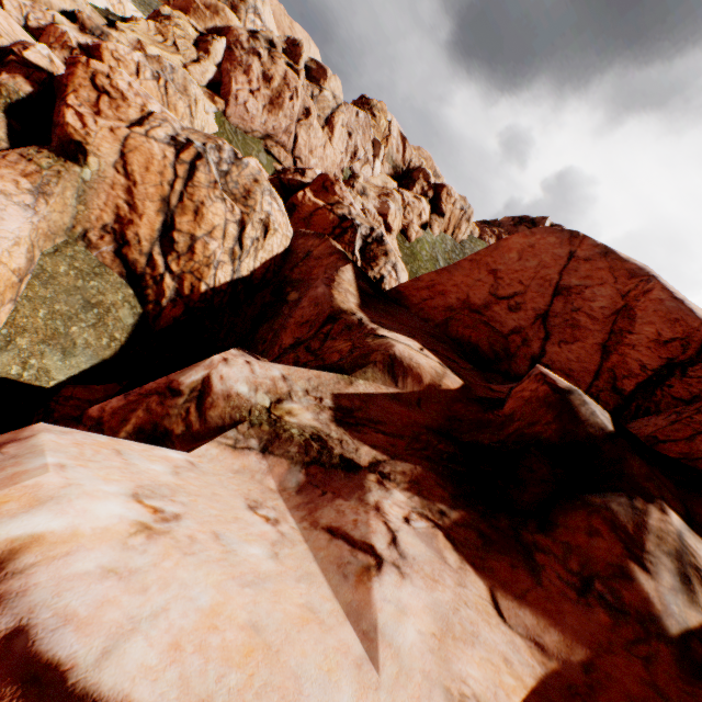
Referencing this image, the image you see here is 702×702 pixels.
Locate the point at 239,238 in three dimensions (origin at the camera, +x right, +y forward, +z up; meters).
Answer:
(-5.76, 18.17, 5.82)

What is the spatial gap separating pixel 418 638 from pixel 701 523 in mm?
8017

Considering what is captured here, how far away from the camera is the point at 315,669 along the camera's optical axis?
11.4ft

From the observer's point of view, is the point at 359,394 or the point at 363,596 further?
the point at 359,394

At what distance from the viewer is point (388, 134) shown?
47.8 meters

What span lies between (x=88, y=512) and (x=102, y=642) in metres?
1.40

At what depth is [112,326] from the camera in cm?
1441

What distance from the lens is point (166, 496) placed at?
4.93m

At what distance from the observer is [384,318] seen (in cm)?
1689

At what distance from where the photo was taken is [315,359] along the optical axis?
1322 centimetres

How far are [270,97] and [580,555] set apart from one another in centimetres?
3339

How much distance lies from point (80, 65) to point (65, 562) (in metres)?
20.7

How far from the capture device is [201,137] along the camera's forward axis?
57.9 ft

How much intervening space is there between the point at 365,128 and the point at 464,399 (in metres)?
37.8

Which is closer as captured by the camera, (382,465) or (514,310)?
(382,465)

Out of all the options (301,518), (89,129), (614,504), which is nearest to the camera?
(301,518)

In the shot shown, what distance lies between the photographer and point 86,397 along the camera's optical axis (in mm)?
12266

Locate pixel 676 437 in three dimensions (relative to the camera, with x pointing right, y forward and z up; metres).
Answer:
(9.70, 10.47, -2.57)

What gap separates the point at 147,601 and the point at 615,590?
7113 millimetres

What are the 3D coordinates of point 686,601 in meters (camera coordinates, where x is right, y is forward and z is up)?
(5.57, 5.84, -4.17)

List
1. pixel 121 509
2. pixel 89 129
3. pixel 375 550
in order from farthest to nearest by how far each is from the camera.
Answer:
pixel 89 129 > pixel 375 550 > pixel 121 509

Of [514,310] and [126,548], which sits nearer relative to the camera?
[126,548]

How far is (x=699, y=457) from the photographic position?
31.0ft
